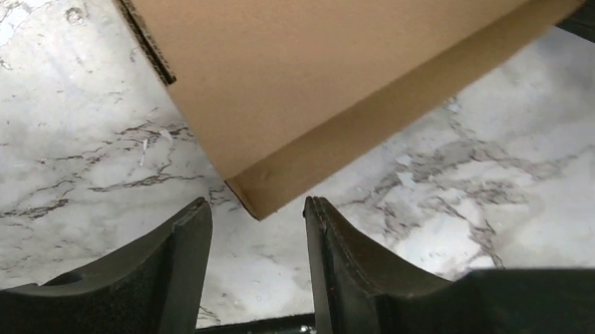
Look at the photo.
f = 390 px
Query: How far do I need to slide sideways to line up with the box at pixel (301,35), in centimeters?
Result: Approximately 1.6 cm right.
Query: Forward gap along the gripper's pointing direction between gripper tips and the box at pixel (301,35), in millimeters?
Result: Still 41 mm.
